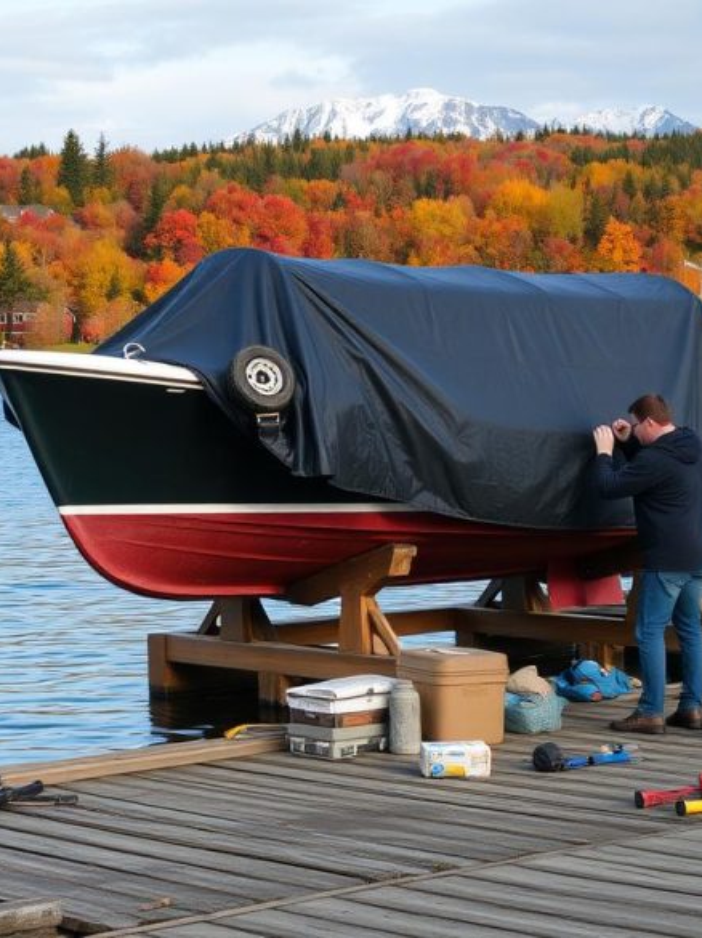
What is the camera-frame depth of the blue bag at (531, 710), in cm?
1177.3
